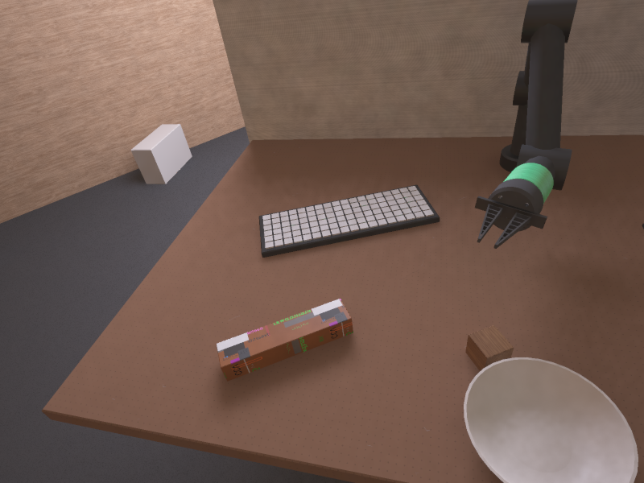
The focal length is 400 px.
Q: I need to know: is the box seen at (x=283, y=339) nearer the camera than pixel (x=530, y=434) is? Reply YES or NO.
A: NO.
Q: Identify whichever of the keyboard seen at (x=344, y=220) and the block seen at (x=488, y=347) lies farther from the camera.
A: The keyboard.
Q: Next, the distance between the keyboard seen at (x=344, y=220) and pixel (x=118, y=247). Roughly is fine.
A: 1.85 m.
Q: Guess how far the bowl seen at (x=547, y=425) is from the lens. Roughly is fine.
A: 0.47 m.
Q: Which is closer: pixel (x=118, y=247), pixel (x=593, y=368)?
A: Pixel (x=593, y=368).
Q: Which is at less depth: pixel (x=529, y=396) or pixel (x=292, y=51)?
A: Pixel (x=529, y=396).
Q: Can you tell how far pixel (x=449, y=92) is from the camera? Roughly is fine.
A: 1.00 m.
